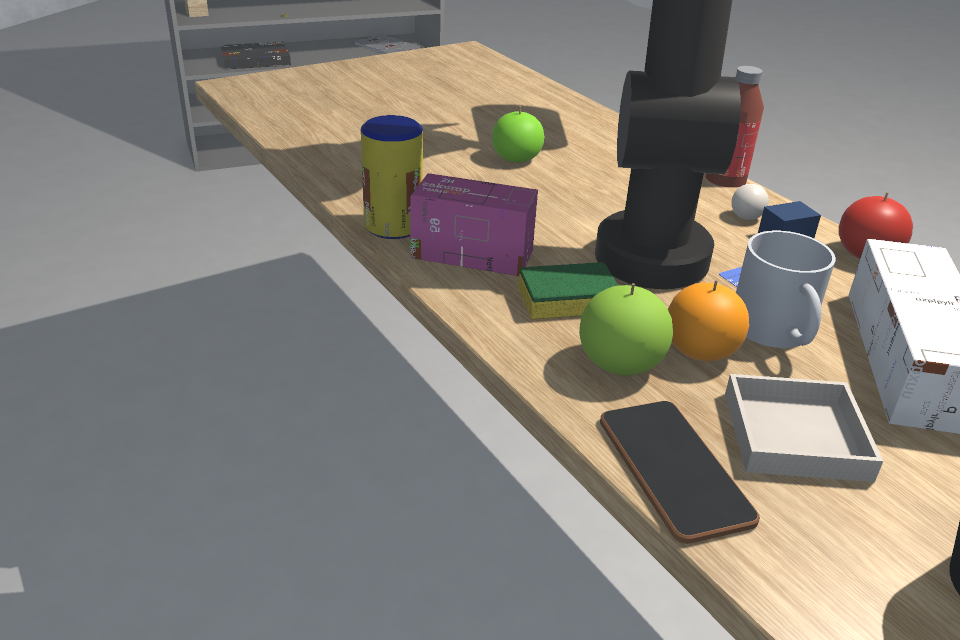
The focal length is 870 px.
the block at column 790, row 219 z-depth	967 mm
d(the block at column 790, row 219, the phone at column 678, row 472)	427 mm
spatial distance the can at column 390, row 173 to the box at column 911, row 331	522 mm
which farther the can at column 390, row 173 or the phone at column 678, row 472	The can
